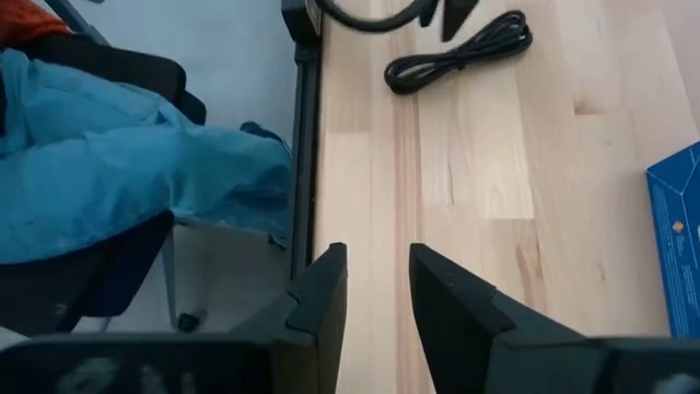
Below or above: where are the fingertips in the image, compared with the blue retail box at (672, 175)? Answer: In the image, the fingertips are below the blue retail box at (672, 175).
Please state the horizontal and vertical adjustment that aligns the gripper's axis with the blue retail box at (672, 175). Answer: Shift 0.236 meters to the right and 0.023 meters down.
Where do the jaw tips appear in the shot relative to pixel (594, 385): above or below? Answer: The jaw tips appear above pixel (594, 385) in the shot.
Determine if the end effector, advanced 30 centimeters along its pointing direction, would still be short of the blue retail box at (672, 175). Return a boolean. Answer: false
